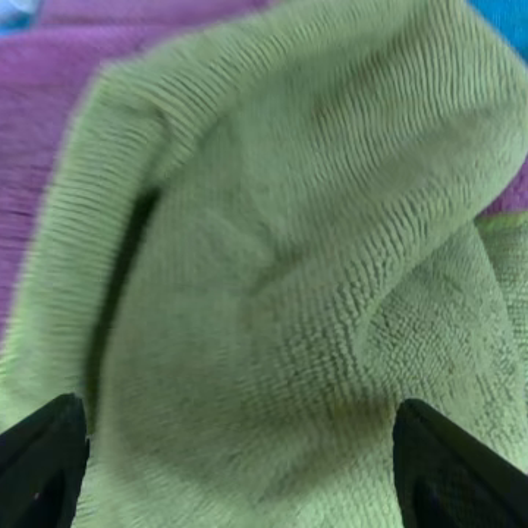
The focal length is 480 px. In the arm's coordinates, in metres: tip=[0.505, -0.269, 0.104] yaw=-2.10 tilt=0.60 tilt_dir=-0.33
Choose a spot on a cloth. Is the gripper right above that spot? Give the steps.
Cloth: pixel (272, 288)
Where the gripper would land: (243, 425)
Offset right in the image: about 0.007 m
Offset up in the image: about 0.031 m
Image right, in the arm's axes = (cos(yaw), sin(yaw)) = (cos(-2.10), sin(-2.10)) = (-0.505, -0.863)
Image up, in the arm's axes = (-sin(yaw), cos(yaw)) = (0.863, -0.505)
Move = offset right * image right + offset up * image up = 0.007 * (-0.505, -0.863) + 0.031 * (0.863, -0.505) = (0.023, -0.022) m
Target = tip + move = (0.505, -0.269) + (0.023, -0.022) = (0.528, -0.291) m
Distance to move = sqrt(0.023^2 + (-0.022)^2) = 0.032 m
Lined up (within 0.02 m)? 0.032 >= 0.02, so no
